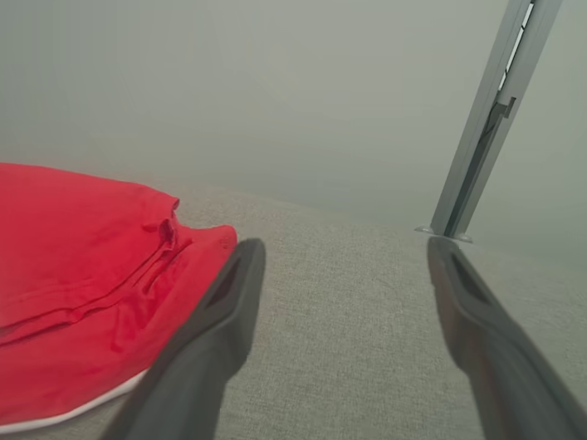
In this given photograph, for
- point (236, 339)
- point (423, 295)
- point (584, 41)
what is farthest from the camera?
point (584, 41)

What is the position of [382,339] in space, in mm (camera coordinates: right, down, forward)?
(62, 83, 288)

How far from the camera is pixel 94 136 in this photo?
2.632 ft

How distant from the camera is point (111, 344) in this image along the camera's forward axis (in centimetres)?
25.3

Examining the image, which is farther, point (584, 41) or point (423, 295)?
point (584, 41)

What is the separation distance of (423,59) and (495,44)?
0.366 ft

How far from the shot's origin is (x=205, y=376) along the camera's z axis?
77 millimetres

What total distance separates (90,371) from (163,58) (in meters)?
0.597

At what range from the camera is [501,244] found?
737 mm

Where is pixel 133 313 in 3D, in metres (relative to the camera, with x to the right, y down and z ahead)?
(-0.096, 0.056, 0.270)

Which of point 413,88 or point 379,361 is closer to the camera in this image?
point 379,361

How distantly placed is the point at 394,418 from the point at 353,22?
56.4 centimetres

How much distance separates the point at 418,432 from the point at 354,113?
21.22 inches

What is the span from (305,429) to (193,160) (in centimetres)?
62.7

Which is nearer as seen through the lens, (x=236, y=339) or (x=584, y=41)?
(x=236, y=339)

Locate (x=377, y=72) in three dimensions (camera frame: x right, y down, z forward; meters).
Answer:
(0.133, -0.236, 0.641)

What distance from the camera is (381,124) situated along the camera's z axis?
678 mm

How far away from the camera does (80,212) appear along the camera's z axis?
314 mm

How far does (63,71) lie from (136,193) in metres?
0.545

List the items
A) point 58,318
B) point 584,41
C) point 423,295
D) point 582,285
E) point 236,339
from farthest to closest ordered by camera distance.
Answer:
1. point 584,41
2. point 582,285
3. point 423,295
4. point 58,318
5. point 236,339

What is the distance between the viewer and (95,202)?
324mm

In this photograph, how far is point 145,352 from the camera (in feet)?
0.779

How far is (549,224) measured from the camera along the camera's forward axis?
27.54 inches
